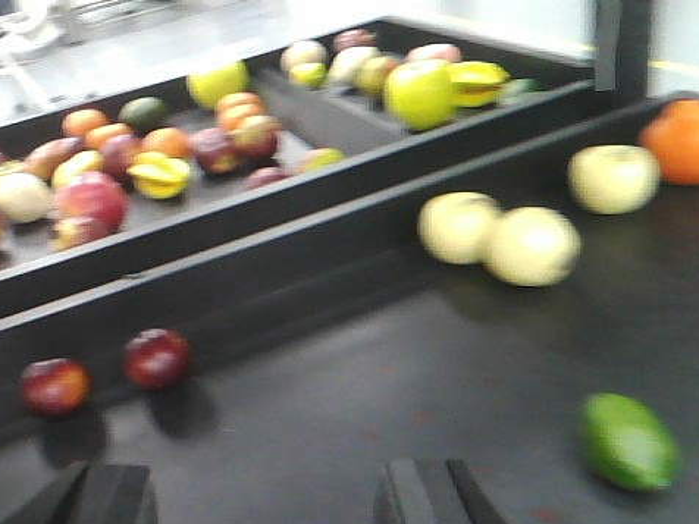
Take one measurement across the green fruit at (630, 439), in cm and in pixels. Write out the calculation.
True size ≈ 6.7 cm
Edge pixels: (630, 398), (630, 489)
Size in the image = 489 − 398 = 91 px
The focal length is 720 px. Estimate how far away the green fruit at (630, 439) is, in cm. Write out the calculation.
Depth = focal length × true size ÷ size in the image = 720 × 6.7 ÷ 91 = 53.0 cm
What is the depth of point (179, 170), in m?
1.138
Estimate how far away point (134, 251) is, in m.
0.906
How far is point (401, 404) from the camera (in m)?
0.658
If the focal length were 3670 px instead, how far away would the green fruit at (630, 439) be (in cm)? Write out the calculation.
Depth = focal length × true size ÷ size in the image = 3670 × 6.7 ÷ 91 = 270.2 cm
